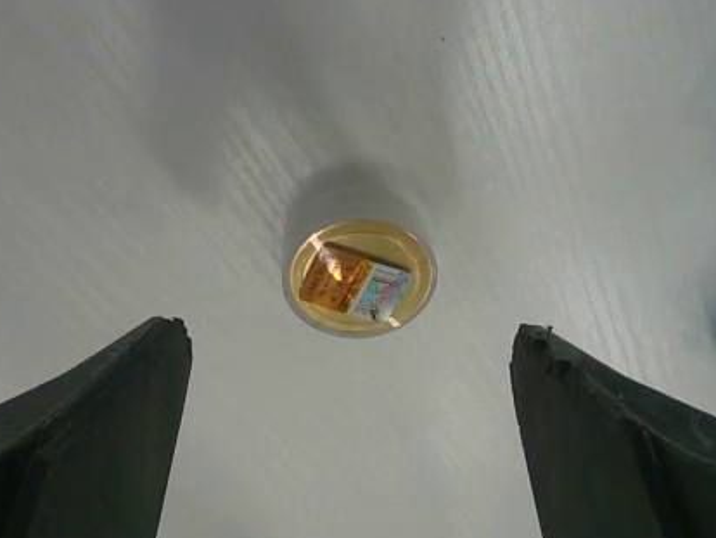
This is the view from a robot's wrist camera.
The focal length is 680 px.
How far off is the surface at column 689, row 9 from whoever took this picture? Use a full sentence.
The surface at column 689, row 9 lies at roughly 14.8 centimeters from the camera.
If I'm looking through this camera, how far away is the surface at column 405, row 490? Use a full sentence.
Relative to the camera, the surface at column 405, row 490 sits at a depth of 25.0 centimeters.
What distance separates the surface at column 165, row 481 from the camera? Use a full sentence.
The range from the camera to the surface at column 165, row 481 is 13.2 centimeters.
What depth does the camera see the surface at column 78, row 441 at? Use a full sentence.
The surface at column 78, row 441 lies at roughly 9.0 centimeters from the camera.
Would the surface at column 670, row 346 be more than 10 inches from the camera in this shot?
No.
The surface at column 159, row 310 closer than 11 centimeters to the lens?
No.
